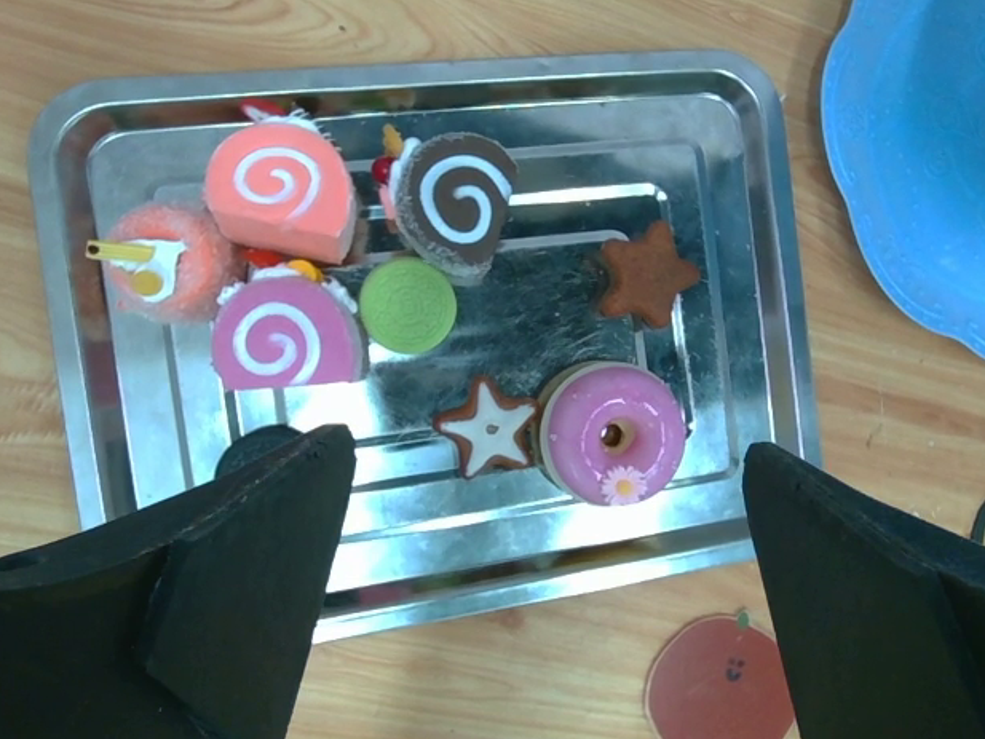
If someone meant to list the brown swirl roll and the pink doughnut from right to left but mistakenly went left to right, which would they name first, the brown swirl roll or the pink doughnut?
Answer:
the brown swirl roll
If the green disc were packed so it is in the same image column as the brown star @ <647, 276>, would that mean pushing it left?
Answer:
no
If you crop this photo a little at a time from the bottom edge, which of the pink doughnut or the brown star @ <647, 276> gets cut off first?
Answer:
the pink doughnut
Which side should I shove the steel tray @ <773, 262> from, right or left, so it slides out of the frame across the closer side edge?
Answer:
left
